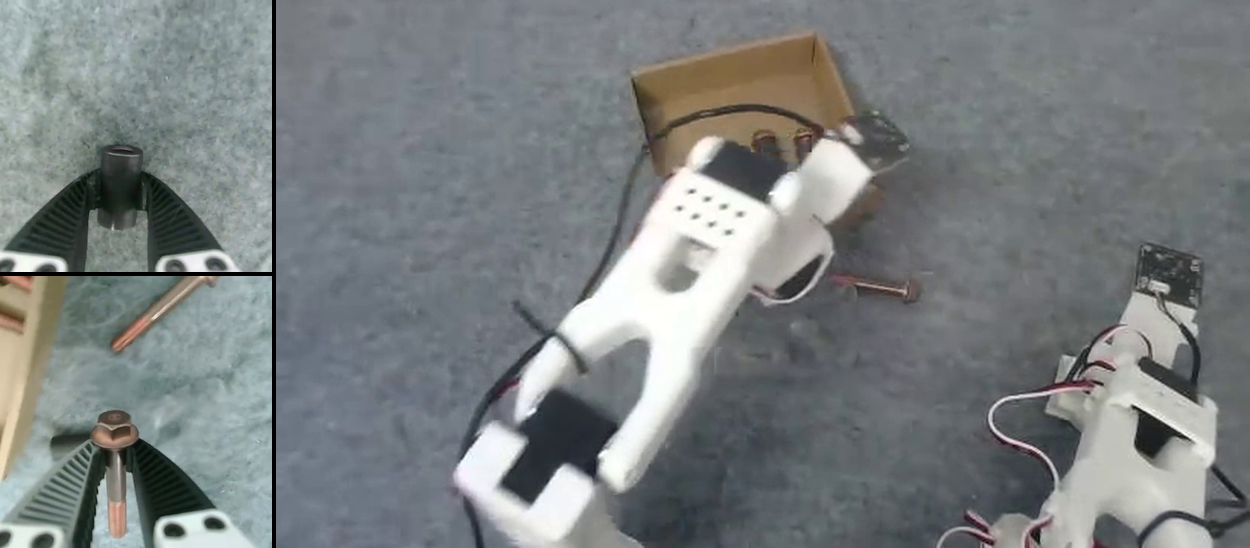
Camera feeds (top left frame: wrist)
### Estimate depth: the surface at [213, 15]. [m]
0.108m from the camera.

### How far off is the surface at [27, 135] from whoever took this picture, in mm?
114mm, roughly.

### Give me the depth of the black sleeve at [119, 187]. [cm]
Somewhere near 10.8cm.

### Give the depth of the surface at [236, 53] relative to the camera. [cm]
Its depth is about 11.2cm.

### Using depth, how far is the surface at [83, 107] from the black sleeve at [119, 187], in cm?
I'd say 3.8cm.

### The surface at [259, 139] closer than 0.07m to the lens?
no

